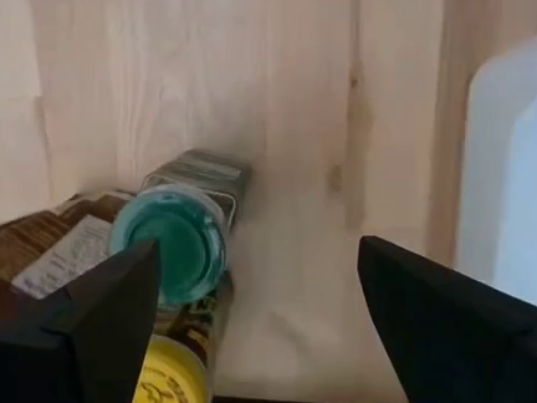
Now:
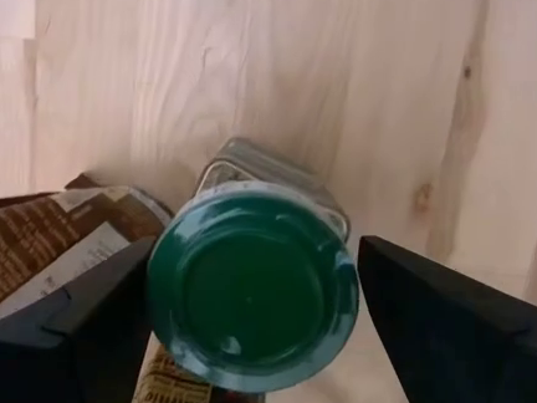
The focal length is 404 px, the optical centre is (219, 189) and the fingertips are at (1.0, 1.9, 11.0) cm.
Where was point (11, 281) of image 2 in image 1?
[29, 259]
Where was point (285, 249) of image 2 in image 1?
[176, 221]
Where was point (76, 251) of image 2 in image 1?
[70, 236]
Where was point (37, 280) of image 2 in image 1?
[46, 255]
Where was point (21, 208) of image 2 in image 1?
[28, 220]
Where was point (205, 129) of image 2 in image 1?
[168, 144]
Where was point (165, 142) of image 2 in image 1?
[140, 156]
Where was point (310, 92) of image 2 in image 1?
[240, 112]
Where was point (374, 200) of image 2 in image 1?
[299, 184]
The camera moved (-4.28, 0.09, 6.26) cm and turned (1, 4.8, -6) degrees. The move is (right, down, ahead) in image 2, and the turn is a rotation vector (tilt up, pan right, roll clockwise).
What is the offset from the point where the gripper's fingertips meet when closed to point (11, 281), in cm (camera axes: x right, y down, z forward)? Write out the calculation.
In image 1: (29, 259)
Lens distortion: small
Without the rotation = (29, 259) rotated by (-1, -4.8, 6) degrees = (-22, 247)
Disparity in y = 247 - 281 = -34 px
Pixels from centre = 247 - 189 = 58 px
Depth = (focal length · move down - pixels from centre · move ahead) / disparity = (404 · 0.09 - 58 · 6.26) / (-34) = (36.36 - 363.08) / (-34) = -326.72 / (-34) = 9.6 cm
Right of the camera = (x - centre x) · depth / focal length = (11 - 219) · 9.6 / 404 = -4.9 cm
Down from the camera = (y - centre y) · depth / focal length = (281 - 189) · 9.6 / 404 = 2.2 cm
Offset = (right, down, depth) - fingertips = (-4.9, 2.2, 9.6) - (1.0, 1.9, 11.0) = (-5.9, 0.3, -1.4) cm
Between the fingers? no
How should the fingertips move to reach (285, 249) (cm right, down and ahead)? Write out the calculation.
In image 1: (176, 221)
Lens distortion: small
Without the rotation = (176, 221) rotated by (-1, -4.8, 6) degrees = (138, 222)
Disparity in x = 138 - 285 = -147 px
Pixels from centre = 138 - 219 = -81 px
Depth = (focal length · move right - pixels from centre · move ahead) / disparity = (404 · (-4.28) - (-81) · 6.26) / (-147) = (-1729.12 - (-507.06)) / (-147) = -1222.06 / (-147) = 8.3 cm
Right of the camera = (x - centre x) · depth / focal length = (285 - 219) · 8.3 / 404 = 1.4 cm
Down from the camera = (y - centre y) · depth / focal length = (249 - 189) · 8.3 / 404 = 1.2 cm
Offset = (right, down, depth) - fingertips = (1.4, 1.2, 8.3) - (1.0, 1.9, 11.0) = (0.4, -0.7, -2.7) cm
Between the fingers? maybe
